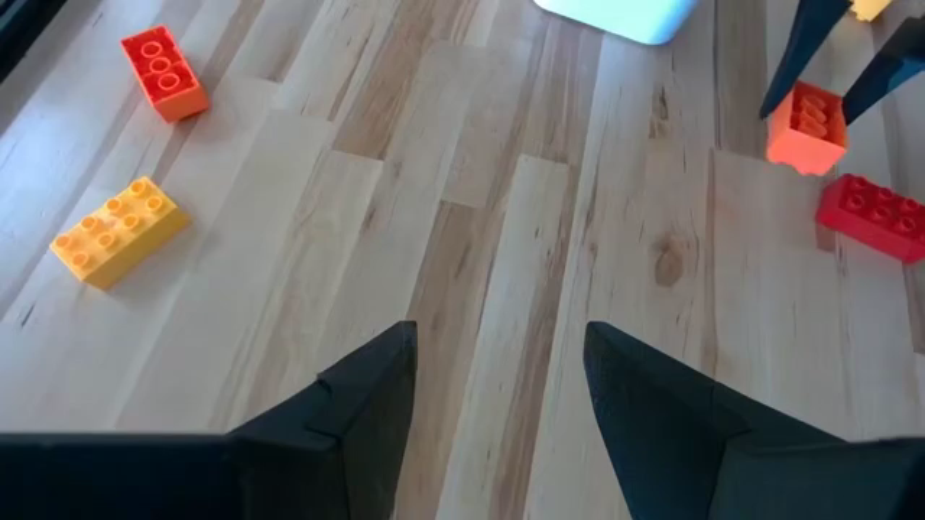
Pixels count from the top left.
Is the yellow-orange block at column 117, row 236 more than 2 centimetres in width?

yes

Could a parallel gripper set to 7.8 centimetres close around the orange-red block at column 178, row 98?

yes

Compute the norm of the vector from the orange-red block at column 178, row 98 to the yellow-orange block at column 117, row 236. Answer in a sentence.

The distance is about 10.1 centimetres.

